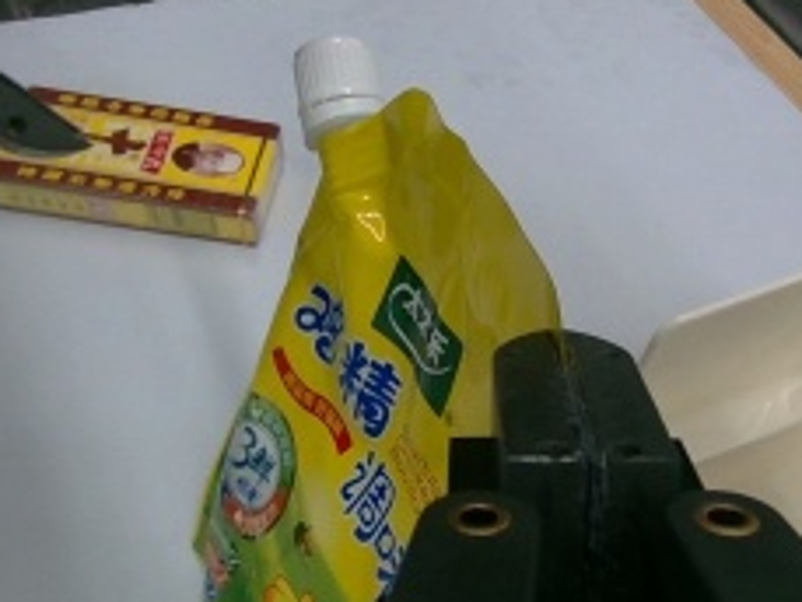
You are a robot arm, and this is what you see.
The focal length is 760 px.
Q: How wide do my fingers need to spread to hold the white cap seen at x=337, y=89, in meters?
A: The width across the white cap seen at x=337, y=89 works out to 0.017 m.
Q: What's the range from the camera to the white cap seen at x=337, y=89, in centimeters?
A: The white cap seen at x=337, y=89 is at a depth of 16.9 cm.
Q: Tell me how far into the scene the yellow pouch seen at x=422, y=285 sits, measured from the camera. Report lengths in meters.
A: The distance between the lens and the yellow pouch seen at x=422, y=285 is 0.161 m.
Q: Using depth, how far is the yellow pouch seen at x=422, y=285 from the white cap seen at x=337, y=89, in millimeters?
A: A straight line from the yellow pouch seen at x=422, y=285 to the white cap seen at x=337, y=89 would be 49 mm long.
